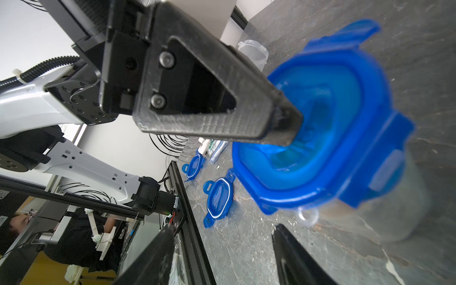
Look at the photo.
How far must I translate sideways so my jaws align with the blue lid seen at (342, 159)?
4.7 centimeters to the right

